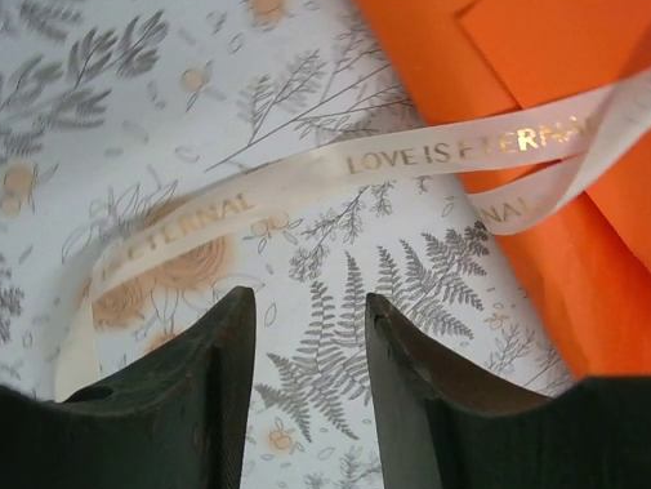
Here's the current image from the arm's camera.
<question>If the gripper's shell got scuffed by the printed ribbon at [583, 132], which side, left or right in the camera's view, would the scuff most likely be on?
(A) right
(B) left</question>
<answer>A</answer>
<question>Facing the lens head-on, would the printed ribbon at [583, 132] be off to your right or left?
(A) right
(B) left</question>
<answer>B</answer>
